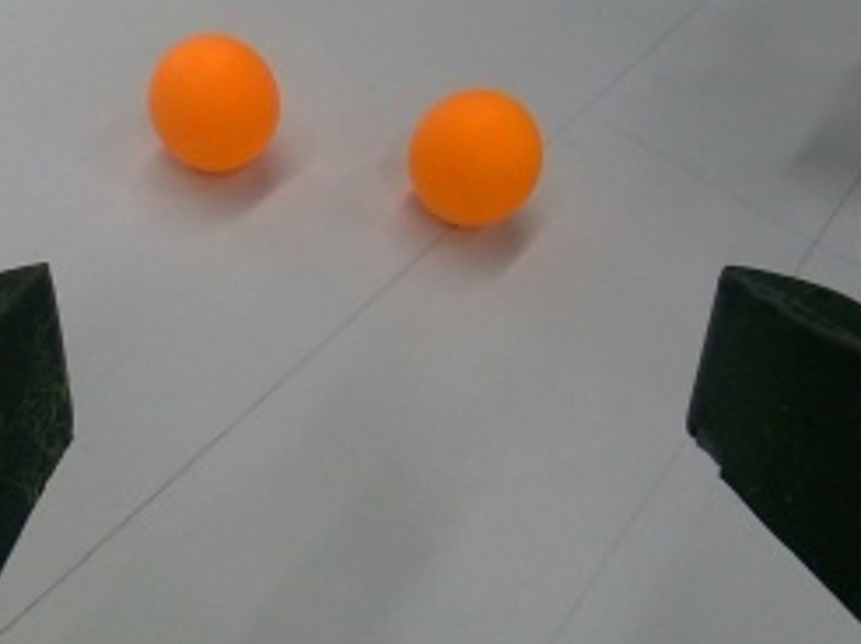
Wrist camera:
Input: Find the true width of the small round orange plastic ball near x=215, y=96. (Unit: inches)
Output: About 1.4in.
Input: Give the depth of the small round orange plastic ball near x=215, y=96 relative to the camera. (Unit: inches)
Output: About 8.5in.
